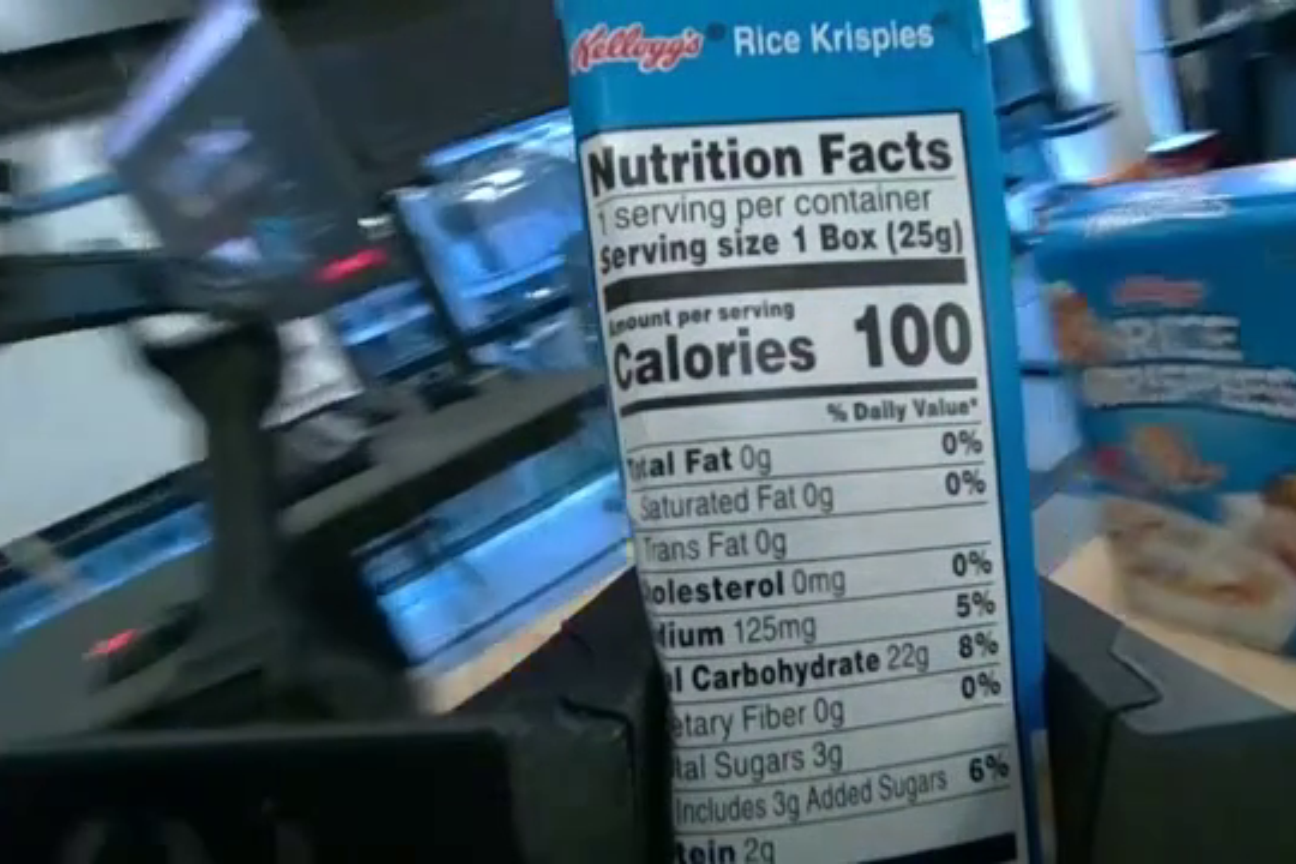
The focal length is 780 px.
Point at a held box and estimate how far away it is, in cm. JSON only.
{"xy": [802, 433], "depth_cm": 6.9}
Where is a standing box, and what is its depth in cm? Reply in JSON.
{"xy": [1246, 409], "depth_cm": 18.4}
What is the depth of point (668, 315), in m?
0.068
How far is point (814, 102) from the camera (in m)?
0.070
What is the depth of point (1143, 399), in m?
0.205
